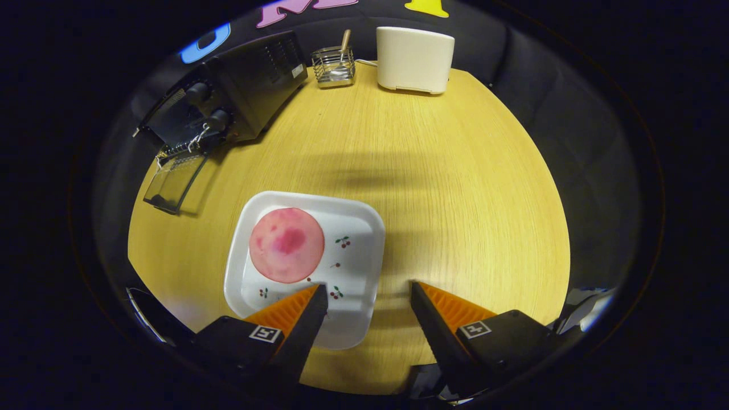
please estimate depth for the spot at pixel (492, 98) around 26.8 centimetres
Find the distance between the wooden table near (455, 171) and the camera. around 19.4 centimetres
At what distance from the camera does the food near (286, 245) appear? around 16.8 centimetres
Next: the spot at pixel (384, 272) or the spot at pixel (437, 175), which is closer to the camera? the spot at pixel (384, 272)
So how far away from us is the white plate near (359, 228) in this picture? around 17.4 centimetres
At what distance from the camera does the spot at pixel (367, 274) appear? around 15.6 centimetres
